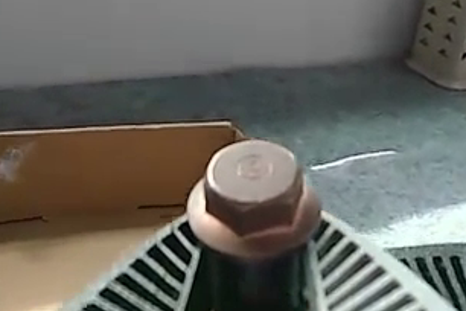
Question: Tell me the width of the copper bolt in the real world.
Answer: Best guess: 20 millimeters.

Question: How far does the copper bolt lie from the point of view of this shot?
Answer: The camera is 103 millimeters from the copper bolt.

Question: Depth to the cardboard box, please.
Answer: About 351 millimeters.

